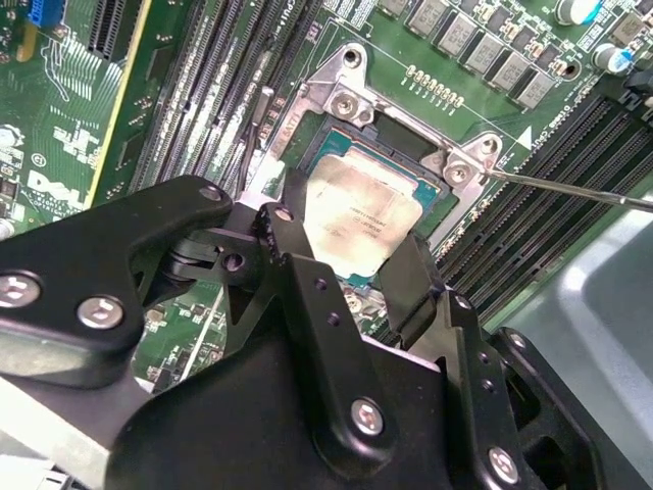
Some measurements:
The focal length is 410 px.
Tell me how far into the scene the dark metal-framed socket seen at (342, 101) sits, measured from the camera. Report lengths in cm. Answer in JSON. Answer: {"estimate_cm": 13.2}
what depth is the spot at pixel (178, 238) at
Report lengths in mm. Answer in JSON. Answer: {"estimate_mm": 96}
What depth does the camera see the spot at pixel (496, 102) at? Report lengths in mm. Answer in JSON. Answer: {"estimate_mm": 134}
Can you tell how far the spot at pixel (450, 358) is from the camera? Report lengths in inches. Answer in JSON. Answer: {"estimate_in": 3.8}
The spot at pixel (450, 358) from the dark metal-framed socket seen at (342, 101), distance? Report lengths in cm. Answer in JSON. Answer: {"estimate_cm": 8.5}
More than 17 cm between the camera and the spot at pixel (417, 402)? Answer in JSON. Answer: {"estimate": false}
